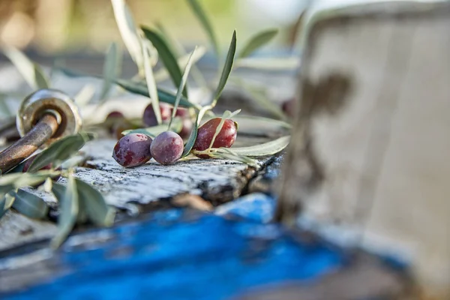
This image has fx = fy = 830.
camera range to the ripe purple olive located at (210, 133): 36.1 cm.
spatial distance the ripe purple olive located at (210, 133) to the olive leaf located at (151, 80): 4.6 cm.
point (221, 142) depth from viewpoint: 36.7 cm.
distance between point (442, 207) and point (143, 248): 10.0 cm.
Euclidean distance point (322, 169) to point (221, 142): 9.5 cm.
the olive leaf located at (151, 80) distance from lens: 38.7 cm.
